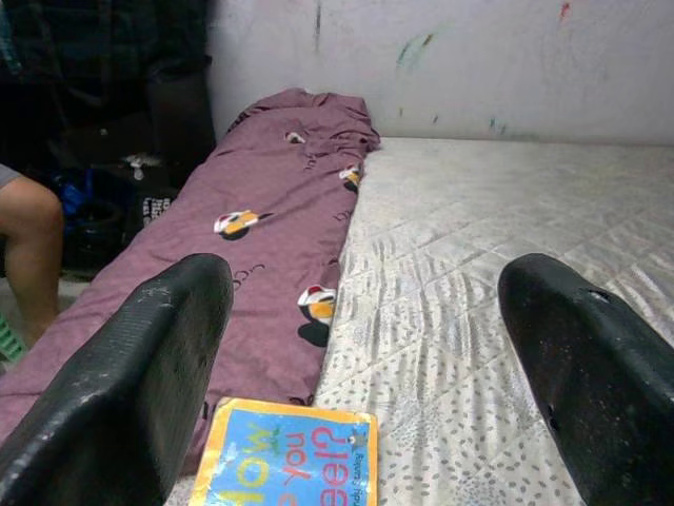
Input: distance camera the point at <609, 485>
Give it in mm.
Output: 65 mm.
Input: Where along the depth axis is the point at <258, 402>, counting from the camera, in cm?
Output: 49.5 cm.
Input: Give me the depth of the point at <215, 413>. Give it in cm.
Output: 47.7 cm.
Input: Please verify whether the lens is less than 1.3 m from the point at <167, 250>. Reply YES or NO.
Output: YES.
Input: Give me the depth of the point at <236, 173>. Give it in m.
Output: 1.095 m.
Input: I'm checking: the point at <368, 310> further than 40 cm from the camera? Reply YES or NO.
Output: YES.
